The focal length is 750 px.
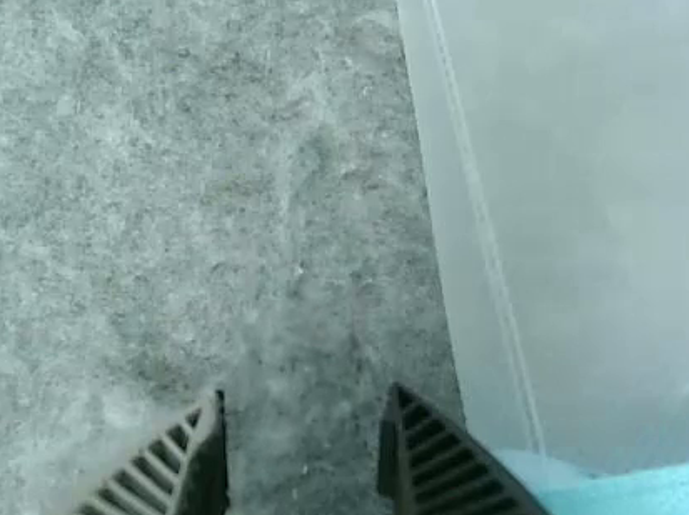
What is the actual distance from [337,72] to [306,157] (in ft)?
0.07

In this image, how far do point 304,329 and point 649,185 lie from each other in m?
0.07

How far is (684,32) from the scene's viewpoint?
0.528ft

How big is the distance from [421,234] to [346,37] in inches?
1.81

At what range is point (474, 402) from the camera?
0.470 ft

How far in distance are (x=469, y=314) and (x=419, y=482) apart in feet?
0.16

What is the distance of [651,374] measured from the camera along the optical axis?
143 mm

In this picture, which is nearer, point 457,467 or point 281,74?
point 457,467

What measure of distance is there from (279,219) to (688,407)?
0.09m

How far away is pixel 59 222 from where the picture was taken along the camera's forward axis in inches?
6.17

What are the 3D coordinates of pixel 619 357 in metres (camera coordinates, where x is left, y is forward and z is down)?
(-0.052, 0.144, 0.019)

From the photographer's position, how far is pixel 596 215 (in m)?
0.15

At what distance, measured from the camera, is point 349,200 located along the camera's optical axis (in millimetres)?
155

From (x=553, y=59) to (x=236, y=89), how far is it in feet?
0.22

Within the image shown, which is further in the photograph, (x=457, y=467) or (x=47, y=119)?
(x=47, y=119)

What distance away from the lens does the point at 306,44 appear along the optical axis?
165 millimetres

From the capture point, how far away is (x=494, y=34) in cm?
16.3

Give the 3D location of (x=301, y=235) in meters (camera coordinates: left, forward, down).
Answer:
(0.009, 0.153, -0.004)

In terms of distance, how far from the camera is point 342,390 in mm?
144

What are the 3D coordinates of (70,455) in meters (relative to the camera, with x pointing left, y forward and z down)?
(0.054, 0.143, 0.039)
